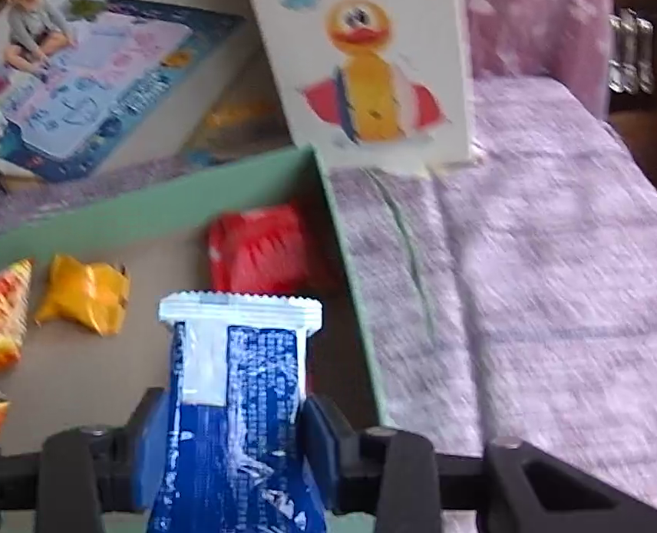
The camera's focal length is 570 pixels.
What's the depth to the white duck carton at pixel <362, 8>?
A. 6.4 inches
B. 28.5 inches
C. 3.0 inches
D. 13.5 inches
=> D
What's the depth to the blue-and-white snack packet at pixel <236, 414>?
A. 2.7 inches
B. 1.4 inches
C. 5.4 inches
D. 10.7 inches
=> C
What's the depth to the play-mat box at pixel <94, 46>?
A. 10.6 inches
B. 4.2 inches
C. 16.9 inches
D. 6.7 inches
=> C
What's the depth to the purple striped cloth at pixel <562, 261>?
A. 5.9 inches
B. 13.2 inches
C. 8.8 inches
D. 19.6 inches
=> B
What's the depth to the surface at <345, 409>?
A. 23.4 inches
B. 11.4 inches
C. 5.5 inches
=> B
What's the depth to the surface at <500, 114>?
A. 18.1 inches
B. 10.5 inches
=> A
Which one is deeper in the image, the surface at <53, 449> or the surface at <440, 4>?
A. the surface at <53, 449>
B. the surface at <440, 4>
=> B
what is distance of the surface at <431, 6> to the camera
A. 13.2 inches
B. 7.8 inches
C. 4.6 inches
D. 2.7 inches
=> A
